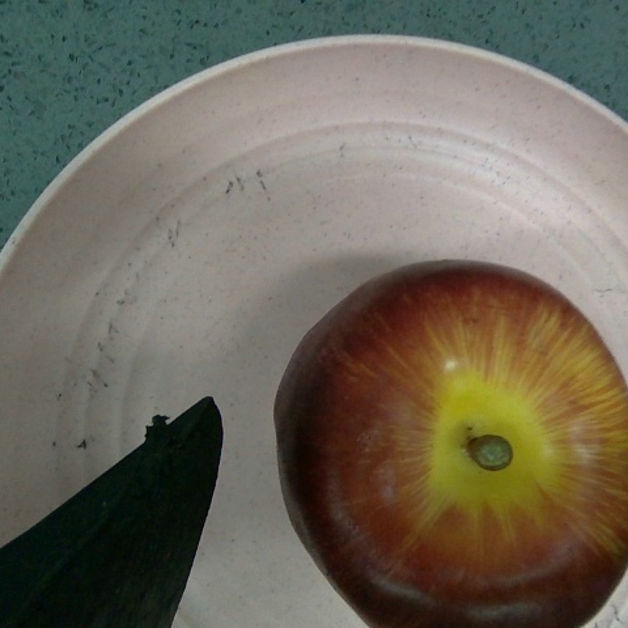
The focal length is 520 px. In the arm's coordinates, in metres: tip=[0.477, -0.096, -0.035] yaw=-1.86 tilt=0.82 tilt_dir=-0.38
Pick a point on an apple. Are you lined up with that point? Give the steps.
Apple: at (462, 457)
Going straight down, the gripper lands at: (438, 416)
Error right in the image ≈ 0.001 m
Error up in the image ≈ -0.008 m
Image right, in the arm's axes = (cos(yaw), sin(yaw)) = (cos(-1.86), sin(-1.86)) = (-0.285, -0.958)
Image up, in the arm's axes = (-sin(yaw), cos(yaw)) = (0.958, -0.285)
Move = error right × image right + error up × image up = 0.001 × (-0.285, -0.958) + (-0.008) × (0.958, -0.285) = (-0.008, 0.001) m
Target = tip + move = (0.477, -0.096) + (-0.008, 0.001) = (0.469, -0.095) m
Distance to move = √((-0.008)² + 0.001²) = 0.008 m
Lined up (within 0.02 m)? 0.008 < 0.02, so yes
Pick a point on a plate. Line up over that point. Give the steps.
Plate: at (160, 281)
Going straight down, the gripper lands at: (438, 416)
Error right in the image ≈ -0.071 m
Error up in the image ≈ 0.041 m
Image right, in the arm's axes = (cos(yaw), sin(yaw)) = (cos(-1.86), sin(-1.86)) = (-0.285, -0.958)
Image up, in the arm's axes = (-sin(yaw), cos(yaw)) = (0.958, -0.285)
Move = error right × image right + error up × image up = -0.071 × (-0.285, -0.958) + 0.041 × (0.958, -0.285) = (0.060, 0.056) m
Target = tip + move = (0.477, -0.096) + (0.060, 0.056) = (0.537, -0.040) m
Distance to move = √(0.060² + 0.056²) = 0.082 m
Lined up before the move (within 0.02 m)? 0.082 ≥ 0.02, so no
